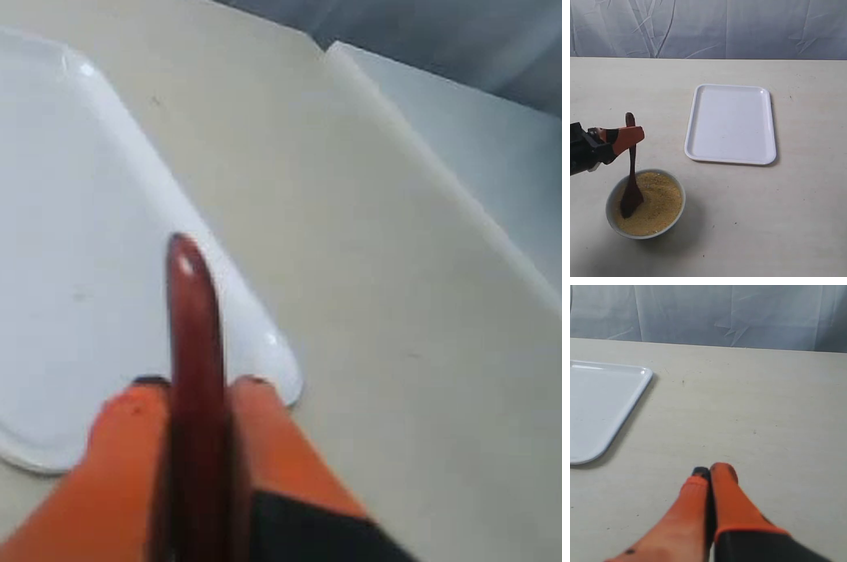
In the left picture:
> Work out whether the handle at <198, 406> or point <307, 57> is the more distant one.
point <307, 57>
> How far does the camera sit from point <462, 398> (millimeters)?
531
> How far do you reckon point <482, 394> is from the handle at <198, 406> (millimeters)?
480
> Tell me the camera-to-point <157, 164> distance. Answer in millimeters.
439
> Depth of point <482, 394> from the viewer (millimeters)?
557
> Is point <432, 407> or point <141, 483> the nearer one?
point <141, 483>
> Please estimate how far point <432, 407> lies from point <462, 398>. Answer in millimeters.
43
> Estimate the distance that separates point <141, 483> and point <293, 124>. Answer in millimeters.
611
